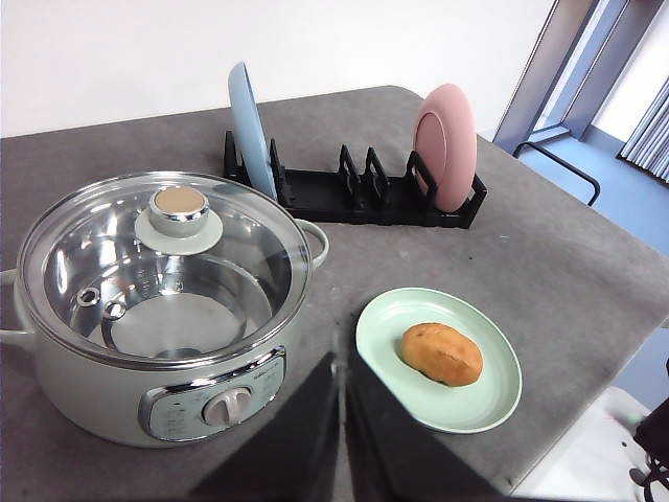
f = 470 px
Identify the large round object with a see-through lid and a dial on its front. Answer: It is an electric cooking pot.
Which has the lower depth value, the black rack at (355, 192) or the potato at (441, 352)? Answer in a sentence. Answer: Of the black rack at (355, 192) and the potato at (441, 352), the one in front from the camera's view is the potato.
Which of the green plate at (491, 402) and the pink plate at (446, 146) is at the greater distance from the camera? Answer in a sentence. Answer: Ranking the green plate at (491, 402) and the pink plate at (446, 146) by depth, the farther comes out as the pink plate.
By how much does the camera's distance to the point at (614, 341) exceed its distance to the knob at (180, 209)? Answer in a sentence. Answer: The front-to-back separation from the knob at (180, 209) back to the point at (614, 341) is 301 millimetres.
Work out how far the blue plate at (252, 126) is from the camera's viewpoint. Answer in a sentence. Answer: The camera is separated from the blue plate at (252, 126) by 601 millimetres.
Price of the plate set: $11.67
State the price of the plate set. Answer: The plate set costs $11.67.
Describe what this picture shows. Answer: A dark tabletop holds an electric pot with a glass lid, a black rack with a blue plate and a pink plate standing in it, and a pale green plate with a brown bread-like item on it.
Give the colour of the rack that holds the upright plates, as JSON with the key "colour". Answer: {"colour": "black"}
